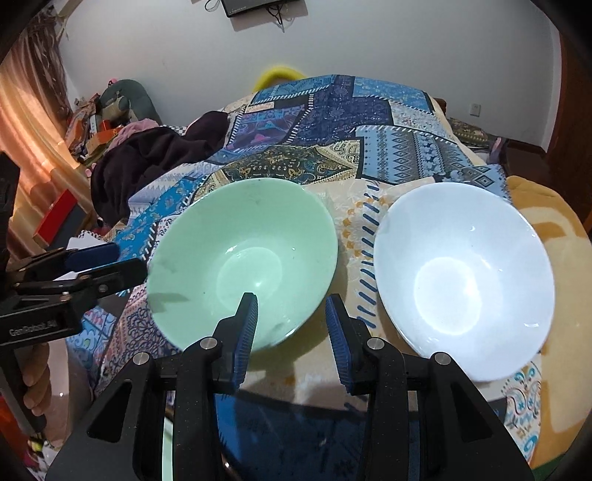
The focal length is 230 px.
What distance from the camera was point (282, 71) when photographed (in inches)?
40.18

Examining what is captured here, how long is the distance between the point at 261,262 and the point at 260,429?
0.134 meters

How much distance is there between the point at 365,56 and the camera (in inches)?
34.80

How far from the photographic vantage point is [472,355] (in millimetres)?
102

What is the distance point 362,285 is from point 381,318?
0.097 ft

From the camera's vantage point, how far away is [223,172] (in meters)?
0.333

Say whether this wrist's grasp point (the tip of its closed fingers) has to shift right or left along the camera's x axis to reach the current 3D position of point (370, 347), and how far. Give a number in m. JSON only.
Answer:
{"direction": "right", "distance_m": 0.028}

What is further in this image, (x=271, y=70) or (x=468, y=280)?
(x=271, y=70)

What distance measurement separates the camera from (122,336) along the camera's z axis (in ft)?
0.649

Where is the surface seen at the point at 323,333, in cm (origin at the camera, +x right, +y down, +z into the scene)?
(2.3, 5.9, 14.7)

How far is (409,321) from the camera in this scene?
4.23 inches

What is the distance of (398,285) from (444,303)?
0.149 feet

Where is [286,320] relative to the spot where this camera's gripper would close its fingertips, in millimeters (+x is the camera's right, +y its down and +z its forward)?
(-3, 12, 14)

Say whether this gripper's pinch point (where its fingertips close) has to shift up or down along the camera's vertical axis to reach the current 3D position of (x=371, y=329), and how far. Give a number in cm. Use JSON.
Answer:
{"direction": "down", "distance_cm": 2.0}

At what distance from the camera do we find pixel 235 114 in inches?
22.43

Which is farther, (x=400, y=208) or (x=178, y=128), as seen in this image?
(x=178, y=128)

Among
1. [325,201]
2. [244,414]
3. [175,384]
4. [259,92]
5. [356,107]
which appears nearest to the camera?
[175,384]

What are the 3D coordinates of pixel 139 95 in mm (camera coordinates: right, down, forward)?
(-1017, -1017, 1037)

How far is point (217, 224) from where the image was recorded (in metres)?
0.202

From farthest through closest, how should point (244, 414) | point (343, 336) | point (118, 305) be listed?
point (118, 305) → point (244, 414) → point (343, 336)

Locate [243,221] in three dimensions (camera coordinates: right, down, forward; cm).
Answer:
(-4.2, -2.3, 20.4)

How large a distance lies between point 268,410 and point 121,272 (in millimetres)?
126

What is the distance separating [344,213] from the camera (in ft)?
0.616

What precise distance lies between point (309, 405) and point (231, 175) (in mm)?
307

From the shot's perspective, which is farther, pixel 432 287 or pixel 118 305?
pixel 118 305

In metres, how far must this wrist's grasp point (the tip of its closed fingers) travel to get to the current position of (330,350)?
0.041

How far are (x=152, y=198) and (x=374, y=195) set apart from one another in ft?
1.653
